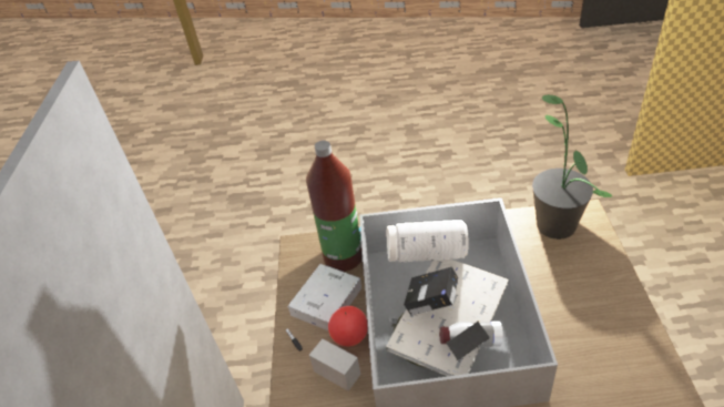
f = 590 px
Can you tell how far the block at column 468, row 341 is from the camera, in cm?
98.8 cm
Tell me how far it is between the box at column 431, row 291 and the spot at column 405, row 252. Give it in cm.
10.5 cm
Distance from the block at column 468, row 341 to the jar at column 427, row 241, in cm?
21.5 cm
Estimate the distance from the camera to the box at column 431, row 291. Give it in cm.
105.0 cm
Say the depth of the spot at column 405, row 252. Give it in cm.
112.1 cm
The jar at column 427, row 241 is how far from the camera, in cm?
111.9 cm
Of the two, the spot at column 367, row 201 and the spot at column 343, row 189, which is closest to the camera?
the spot at column 343, row 189
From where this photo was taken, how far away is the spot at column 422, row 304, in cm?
105.0 cm
